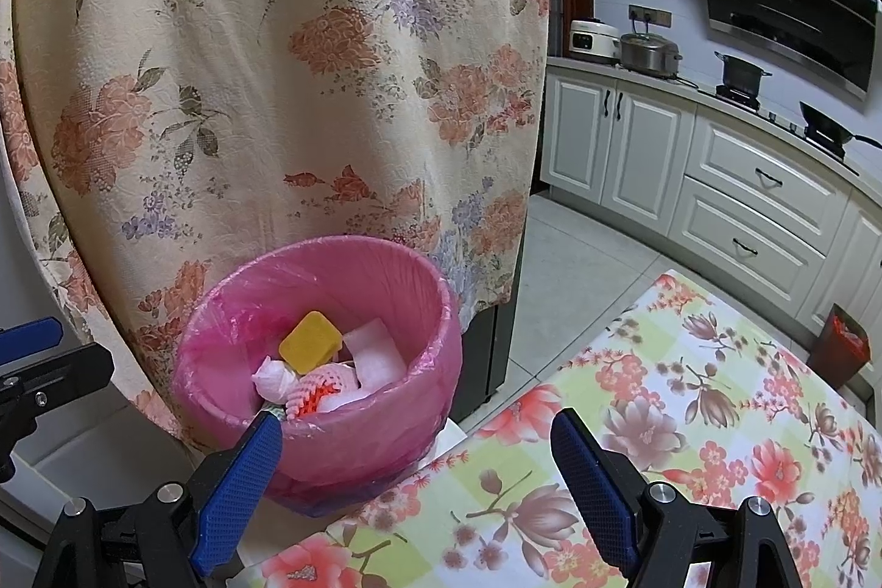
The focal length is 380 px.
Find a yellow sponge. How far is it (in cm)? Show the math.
Pixel: (314, 342)
Opposite edges: (291, 366), (331, 323)
Span in pixels = √((331 − 291)² + (366 − 323)²) = 59 px
Physical span ≈ 6.8 cm
Distance = focal length × physical span / span in pixels = 380 × 6.8 / 59 = 43.8 cm
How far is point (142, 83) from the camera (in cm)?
20.0
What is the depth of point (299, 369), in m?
0.412
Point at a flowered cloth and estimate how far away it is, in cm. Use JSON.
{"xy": [466, 587], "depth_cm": 20.3}
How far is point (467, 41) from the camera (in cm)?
36.9
